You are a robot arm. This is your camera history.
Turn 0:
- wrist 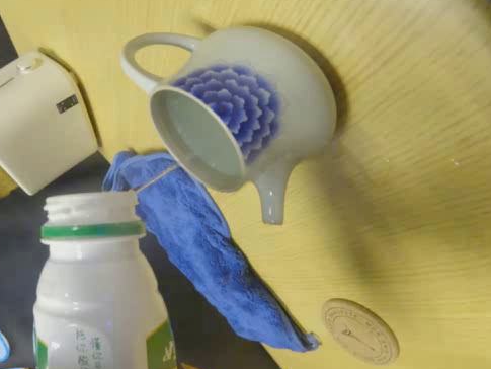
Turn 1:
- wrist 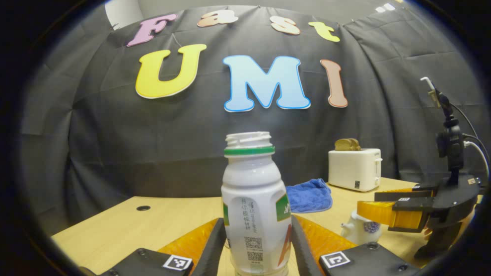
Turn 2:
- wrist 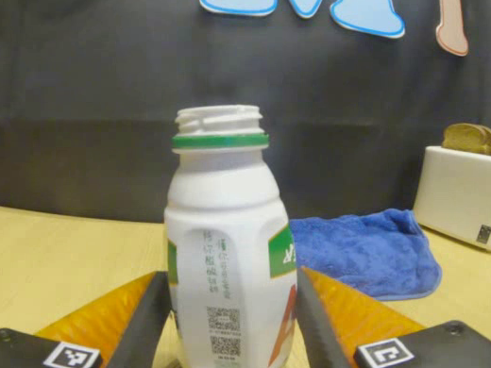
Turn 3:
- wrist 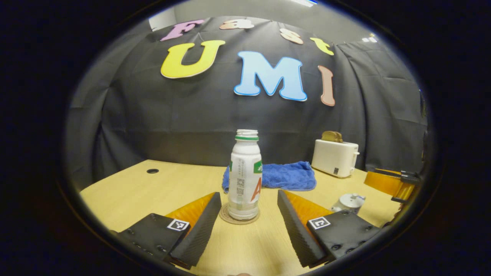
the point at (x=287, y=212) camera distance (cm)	10
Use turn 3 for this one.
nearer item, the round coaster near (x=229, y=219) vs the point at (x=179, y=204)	round coaster near (x=229, y=219)
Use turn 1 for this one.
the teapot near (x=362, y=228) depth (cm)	15
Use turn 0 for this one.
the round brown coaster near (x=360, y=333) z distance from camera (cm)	25
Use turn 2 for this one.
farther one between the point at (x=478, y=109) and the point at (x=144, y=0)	point at (x=478, y=109)
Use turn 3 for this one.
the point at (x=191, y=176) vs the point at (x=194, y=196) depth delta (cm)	14
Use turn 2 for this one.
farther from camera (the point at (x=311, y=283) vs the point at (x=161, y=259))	point at (x=161, y=259)
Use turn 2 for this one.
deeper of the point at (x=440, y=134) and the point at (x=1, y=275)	point at (x=440, y=134)
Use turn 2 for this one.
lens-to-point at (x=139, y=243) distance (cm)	38
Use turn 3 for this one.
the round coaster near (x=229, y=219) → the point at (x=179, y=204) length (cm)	13
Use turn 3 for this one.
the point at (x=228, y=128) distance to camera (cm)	53
